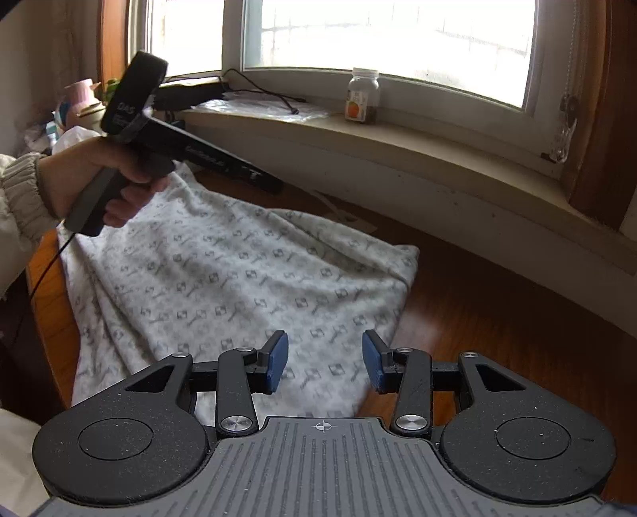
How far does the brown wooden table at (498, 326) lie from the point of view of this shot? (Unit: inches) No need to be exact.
11 in

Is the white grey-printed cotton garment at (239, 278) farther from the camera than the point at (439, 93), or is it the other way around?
the point at (439, 93)

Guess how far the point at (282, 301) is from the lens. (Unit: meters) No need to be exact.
0.25 m

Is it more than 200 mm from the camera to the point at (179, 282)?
yes

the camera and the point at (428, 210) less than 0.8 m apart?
yes

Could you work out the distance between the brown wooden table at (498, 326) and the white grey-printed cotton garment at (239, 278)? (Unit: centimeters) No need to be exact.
26 cm

